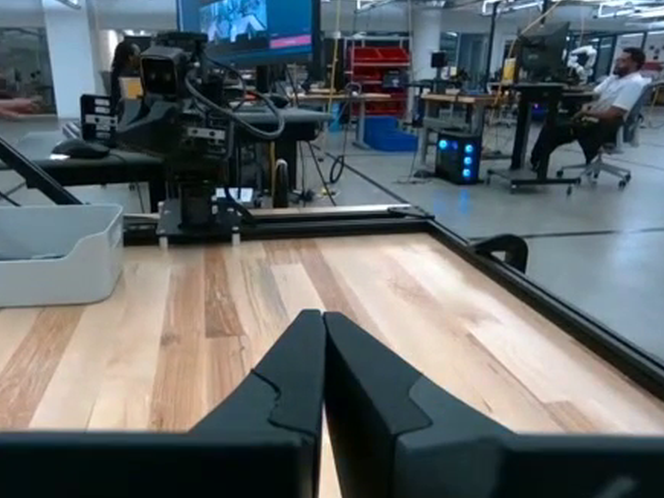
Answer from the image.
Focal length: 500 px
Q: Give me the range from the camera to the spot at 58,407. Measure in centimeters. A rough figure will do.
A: About 36 cm
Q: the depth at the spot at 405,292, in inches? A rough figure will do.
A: About 24 in
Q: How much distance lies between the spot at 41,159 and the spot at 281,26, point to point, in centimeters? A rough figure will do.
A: About 60 cm
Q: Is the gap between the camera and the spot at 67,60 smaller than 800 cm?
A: Yes
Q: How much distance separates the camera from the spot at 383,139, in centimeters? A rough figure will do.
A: About 542 cm
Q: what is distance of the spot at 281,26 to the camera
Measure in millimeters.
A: About 1088 mm
